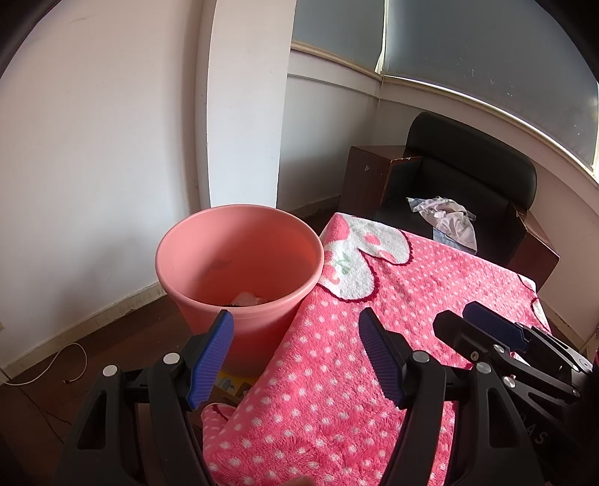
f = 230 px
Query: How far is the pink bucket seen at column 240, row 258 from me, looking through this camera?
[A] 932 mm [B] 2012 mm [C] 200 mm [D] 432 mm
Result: [D]
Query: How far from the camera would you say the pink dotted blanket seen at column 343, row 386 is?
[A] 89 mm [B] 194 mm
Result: [B]
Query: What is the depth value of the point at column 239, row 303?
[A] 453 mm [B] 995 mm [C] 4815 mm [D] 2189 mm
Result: [A]
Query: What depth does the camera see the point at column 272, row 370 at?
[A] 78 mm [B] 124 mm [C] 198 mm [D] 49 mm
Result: [C]
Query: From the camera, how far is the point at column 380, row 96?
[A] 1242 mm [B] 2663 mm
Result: [A]
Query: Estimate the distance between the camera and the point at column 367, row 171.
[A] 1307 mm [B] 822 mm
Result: [B]
